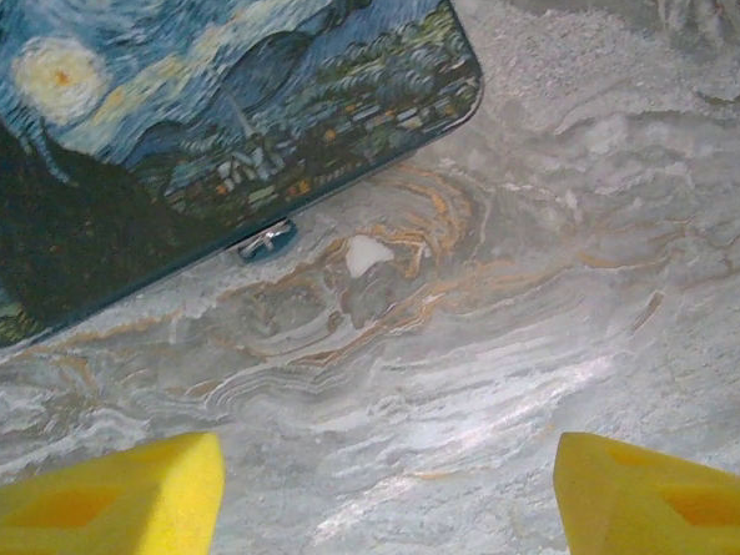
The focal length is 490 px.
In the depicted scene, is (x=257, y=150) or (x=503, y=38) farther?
(x=503, y=38)

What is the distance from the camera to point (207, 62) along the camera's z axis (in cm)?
14.1

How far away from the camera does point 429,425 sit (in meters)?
0.236

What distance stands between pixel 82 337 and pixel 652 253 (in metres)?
0.273

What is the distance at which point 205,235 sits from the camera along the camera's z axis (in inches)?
5.67

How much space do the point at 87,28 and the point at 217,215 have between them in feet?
0.202

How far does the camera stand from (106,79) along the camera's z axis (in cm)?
13.7

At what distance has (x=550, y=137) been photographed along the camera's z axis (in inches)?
9.21

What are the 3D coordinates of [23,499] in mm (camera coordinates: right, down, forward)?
(-47, 30, 67)

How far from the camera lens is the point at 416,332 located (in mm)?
232

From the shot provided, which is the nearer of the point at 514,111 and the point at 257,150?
the point at 257,150

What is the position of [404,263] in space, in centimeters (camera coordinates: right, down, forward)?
(1.6, -0.6, 22.9)

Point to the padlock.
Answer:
(266,240)

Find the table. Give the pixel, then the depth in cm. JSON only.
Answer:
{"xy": [513, 351], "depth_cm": 23.9}

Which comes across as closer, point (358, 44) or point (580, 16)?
point (358, 44)

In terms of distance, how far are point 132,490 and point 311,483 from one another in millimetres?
175

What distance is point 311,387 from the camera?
22.7 centimetres

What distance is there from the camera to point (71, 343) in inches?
8.36

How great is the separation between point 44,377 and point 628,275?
0.277 meters

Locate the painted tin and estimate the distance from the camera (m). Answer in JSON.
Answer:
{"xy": [201, 114], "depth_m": 0.141}
